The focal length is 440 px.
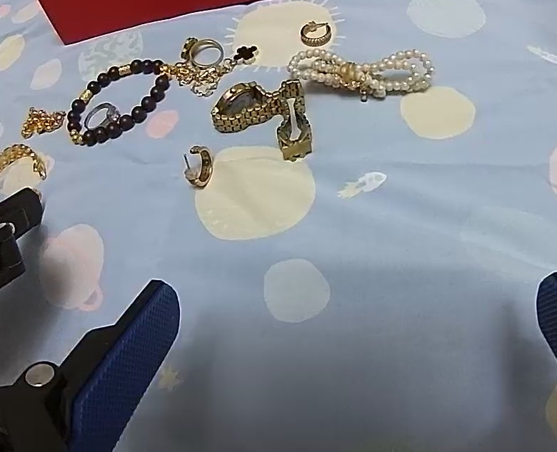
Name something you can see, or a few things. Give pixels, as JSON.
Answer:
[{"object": "pearl bracelet", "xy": [365, 70]}]

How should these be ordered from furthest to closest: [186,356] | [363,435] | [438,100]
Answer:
1. [438,100]
2. [186,356]
3. [363,435]

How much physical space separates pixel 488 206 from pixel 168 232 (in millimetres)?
133

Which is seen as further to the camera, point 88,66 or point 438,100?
point 88,66

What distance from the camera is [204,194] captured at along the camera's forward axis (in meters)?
0.191

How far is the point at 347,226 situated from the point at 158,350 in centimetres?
8.9

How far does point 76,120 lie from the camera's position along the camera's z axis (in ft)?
0.771

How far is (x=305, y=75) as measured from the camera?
0.665 feet

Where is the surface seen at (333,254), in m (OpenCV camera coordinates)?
(0.020, 0.011, 0.165)

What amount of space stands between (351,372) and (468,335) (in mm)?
42

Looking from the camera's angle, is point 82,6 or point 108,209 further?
point 82,6

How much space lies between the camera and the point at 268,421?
0.141m

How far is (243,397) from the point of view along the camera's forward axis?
0.147 metres

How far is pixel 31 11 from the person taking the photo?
1.092 feet

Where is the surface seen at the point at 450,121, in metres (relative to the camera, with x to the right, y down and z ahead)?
(0.076, -0.046, 0.182)

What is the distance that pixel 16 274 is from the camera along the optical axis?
14.5 centimetres

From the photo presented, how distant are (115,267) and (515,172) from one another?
0.175 meters

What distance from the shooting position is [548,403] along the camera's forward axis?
0.120m
